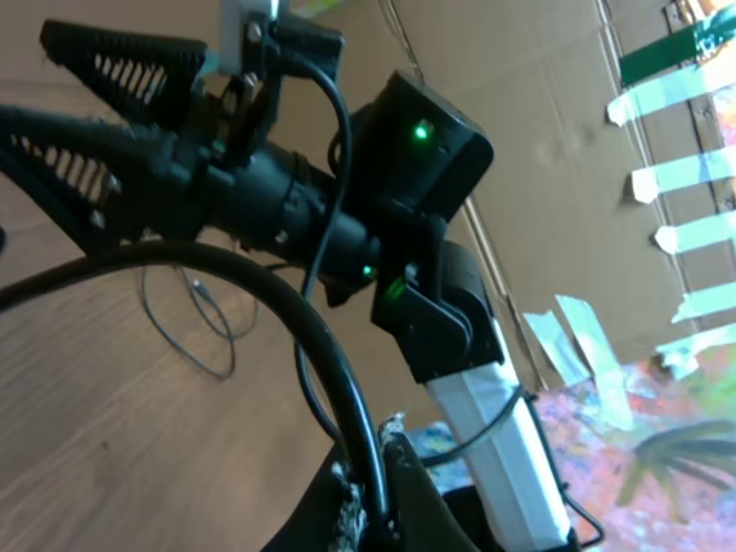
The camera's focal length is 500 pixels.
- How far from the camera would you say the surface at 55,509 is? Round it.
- About 0.46 metres
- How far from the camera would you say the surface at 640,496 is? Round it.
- About 1.06 metres
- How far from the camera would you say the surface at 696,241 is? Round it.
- About 0.87 metres
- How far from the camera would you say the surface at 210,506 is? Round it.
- About 0.65 metres
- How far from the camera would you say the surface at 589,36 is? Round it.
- About 0.79 metres
